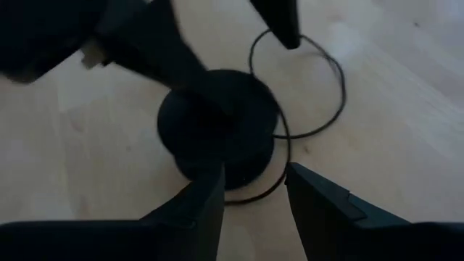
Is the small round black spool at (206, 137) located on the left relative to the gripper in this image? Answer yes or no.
yes
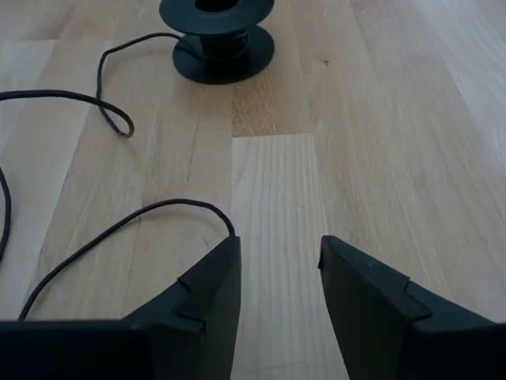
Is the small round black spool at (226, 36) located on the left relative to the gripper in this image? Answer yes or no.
yes
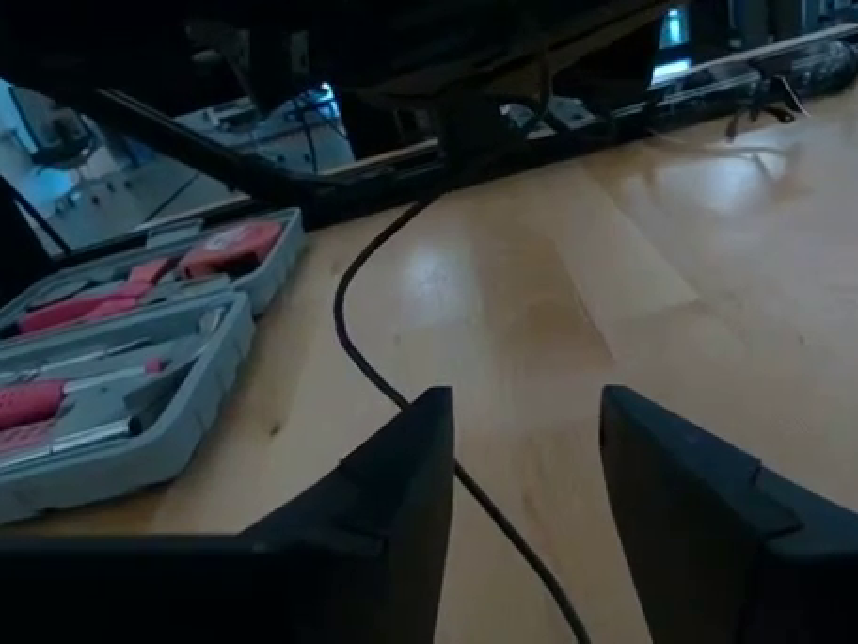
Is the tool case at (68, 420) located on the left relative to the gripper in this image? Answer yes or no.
yes
